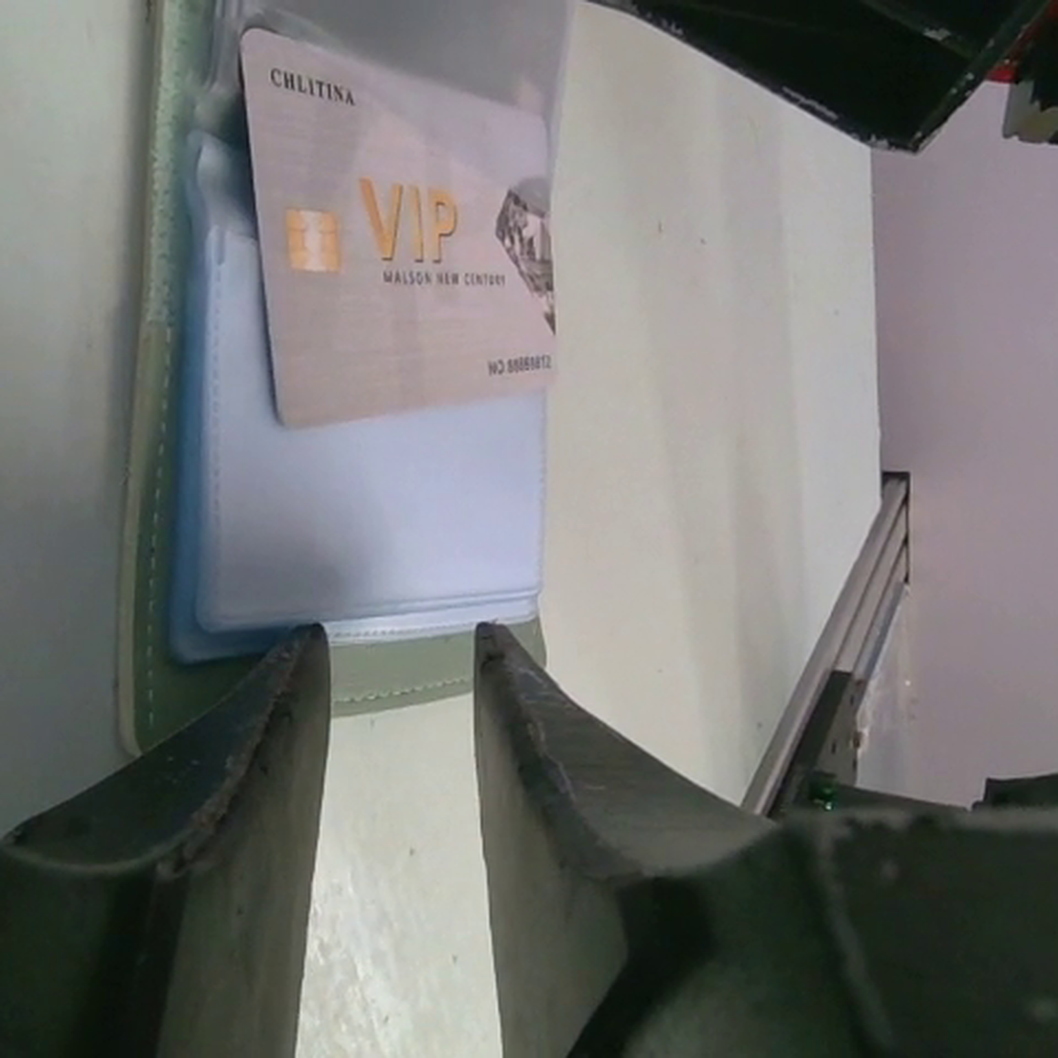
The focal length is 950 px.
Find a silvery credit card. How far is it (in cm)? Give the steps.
Pixel: (397, 164)
Opposite edges: (391, 71), (425, 406)
Size in pixels = sqrt((425 - 391)^2 + (406 - 71)^2) = 337 px
True size: about 5.3 cm
Depth = focal length * true size / size in pixels = 950 * 5.3 / 337 = 14.9 cm
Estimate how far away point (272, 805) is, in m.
0.090
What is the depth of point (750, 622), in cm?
36.3
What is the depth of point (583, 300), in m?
0.232
